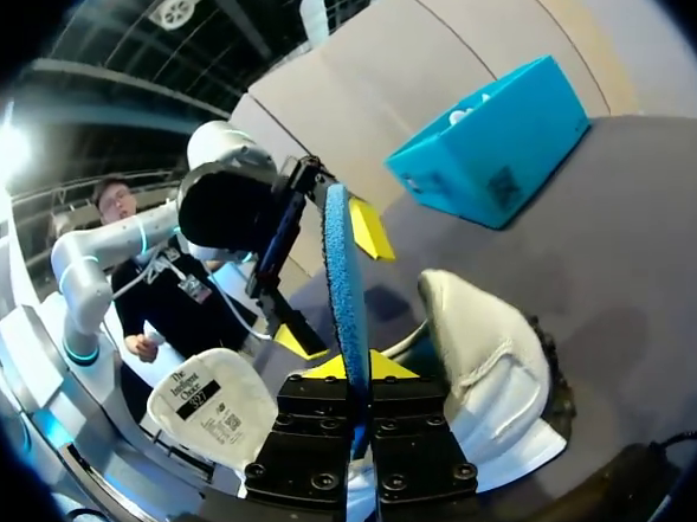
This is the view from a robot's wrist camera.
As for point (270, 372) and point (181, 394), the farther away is point (270, 372).
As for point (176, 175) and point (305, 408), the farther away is point (176, 175).
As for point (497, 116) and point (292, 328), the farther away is point (497, 116).
